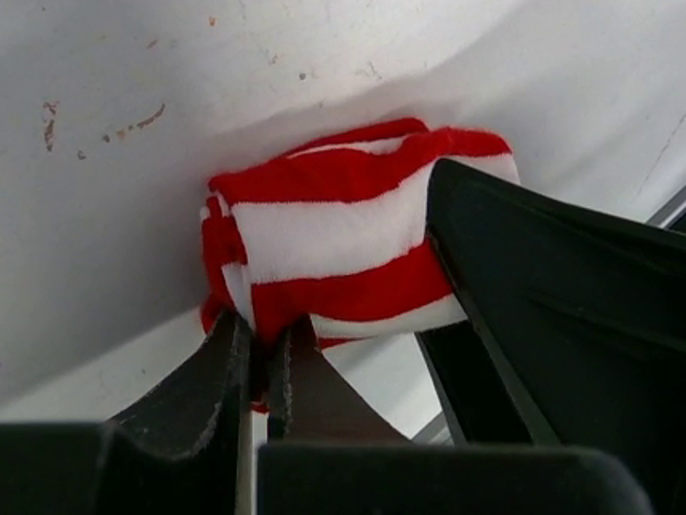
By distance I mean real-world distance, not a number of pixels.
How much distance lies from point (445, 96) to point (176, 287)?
90mm

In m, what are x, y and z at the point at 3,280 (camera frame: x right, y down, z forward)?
(-0.063, 0.004, 0.113)

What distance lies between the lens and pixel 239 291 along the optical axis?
0.132m

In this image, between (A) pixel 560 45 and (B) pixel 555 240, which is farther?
(A) pixel 560 45

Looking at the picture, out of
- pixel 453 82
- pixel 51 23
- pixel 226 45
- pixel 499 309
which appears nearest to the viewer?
pixel 51 23

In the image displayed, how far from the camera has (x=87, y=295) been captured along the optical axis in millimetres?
127

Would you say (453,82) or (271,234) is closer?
(271,234)

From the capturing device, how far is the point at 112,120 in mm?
111

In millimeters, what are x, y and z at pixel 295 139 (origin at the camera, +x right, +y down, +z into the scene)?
(-11, -27, 144)

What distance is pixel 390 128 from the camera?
0.528 feet

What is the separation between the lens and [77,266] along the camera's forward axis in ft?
0.400

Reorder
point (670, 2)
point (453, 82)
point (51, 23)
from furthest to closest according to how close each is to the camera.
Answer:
point (670, 2), point (453, 82), point (51, 23)

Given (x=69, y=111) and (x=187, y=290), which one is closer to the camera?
(x=69, y=111)

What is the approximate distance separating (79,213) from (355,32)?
72mm

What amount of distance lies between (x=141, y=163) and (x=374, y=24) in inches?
2.45

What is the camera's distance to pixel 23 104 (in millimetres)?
98

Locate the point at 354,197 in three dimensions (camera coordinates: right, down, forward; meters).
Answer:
(0.002, -0.013, 0.139)

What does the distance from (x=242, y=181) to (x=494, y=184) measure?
59 mm

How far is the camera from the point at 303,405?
0.086m

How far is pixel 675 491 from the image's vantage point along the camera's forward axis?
129 millimetres

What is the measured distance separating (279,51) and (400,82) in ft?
0.136

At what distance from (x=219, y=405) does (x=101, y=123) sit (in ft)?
0.188

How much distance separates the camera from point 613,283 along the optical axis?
0.470 feet
